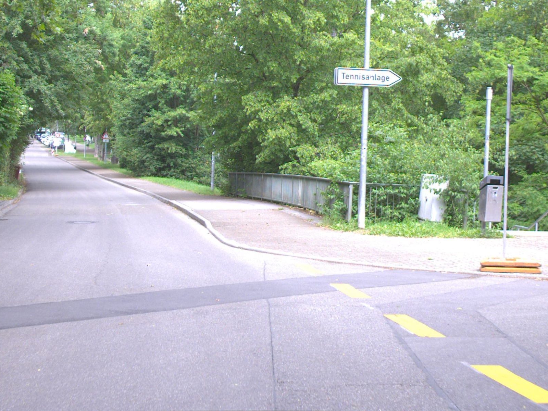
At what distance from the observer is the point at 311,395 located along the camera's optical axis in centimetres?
797

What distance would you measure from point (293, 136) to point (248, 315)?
27.4 meters

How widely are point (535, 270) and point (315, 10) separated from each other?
23111 millimetres

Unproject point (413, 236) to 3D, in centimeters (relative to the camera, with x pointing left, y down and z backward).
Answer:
(-263, 58, -2222)

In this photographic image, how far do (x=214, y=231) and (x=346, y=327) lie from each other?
1401 centimetres

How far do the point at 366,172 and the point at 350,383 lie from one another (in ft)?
59.8

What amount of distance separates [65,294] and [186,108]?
62.7 meters

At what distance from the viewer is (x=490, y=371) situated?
9128 mm

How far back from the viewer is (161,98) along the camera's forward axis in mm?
76988

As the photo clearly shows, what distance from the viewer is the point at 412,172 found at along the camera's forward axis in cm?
2628

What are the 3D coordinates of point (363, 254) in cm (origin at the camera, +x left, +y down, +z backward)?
(-147, 80, -1927)

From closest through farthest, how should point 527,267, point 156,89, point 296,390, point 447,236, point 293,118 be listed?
1. point 296,390
2. point 527,267
3. point 447,236
4. point 293,118
5. point 156,89

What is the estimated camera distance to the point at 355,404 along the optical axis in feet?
25.3

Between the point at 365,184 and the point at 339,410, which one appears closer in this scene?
the point at 339,410

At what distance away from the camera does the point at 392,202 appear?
1044 inches

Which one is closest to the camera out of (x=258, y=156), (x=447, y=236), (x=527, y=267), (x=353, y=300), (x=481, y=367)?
(x=481, y=367)

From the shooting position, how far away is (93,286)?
47.5 feet

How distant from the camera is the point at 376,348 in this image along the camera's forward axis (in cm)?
1012

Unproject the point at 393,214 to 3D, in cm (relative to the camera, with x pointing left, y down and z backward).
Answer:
(-269, 19, -2645)

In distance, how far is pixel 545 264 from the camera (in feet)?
55.7

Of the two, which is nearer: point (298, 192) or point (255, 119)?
point (298, 192)

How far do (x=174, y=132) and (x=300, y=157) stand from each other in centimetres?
3744

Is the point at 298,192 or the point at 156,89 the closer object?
the point at 298,192
